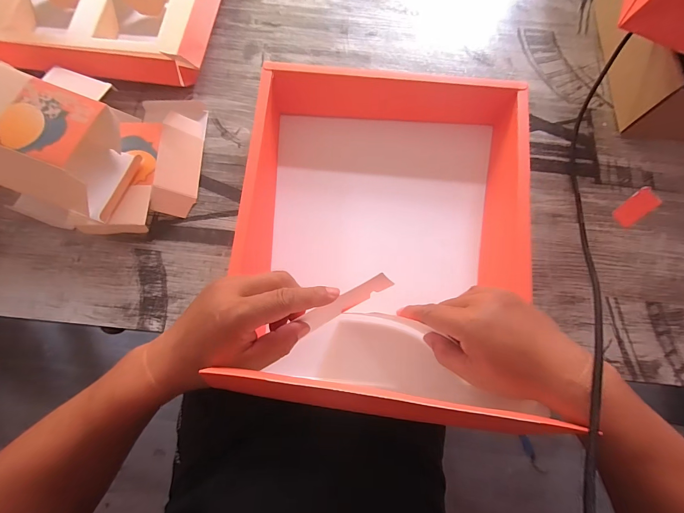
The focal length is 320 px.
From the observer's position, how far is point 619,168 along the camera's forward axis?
0.435m

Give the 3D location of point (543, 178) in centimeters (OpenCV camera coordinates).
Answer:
(26.8, -10.4, 43.0)

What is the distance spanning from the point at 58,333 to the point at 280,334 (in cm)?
116.9

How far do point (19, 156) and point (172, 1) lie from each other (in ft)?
0.996

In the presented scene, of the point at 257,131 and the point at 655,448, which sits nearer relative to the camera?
the point at 655,448

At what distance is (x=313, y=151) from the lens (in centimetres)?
43.7

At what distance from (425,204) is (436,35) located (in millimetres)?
277

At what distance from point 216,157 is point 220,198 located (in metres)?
0.060

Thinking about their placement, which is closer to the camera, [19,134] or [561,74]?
[19,134]

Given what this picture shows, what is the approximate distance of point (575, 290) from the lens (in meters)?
0.388

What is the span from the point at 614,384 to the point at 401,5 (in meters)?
0.570

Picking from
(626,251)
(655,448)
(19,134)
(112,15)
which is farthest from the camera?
(112,15)

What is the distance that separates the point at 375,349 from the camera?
356 millimetres

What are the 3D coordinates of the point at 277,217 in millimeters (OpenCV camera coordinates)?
(-79, -48, 398)

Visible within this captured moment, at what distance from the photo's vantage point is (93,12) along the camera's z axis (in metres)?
0.450

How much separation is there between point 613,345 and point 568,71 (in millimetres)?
391

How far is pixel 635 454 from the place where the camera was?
9.24 inches

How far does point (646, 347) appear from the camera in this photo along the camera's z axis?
0.370m

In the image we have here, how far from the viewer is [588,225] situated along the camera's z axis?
40.9cm

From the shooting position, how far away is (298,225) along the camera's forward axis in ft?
1.324

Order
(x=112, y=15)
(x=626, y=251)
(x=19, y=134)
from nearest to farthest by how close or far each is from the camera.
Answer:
(x=19, y=134) < (x=626, y=251) < (x=112, y=15)

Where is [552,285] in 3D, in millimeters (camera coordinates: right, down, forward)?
(252, 35, 387)

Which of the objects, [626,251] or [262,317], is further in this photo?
[626,251]
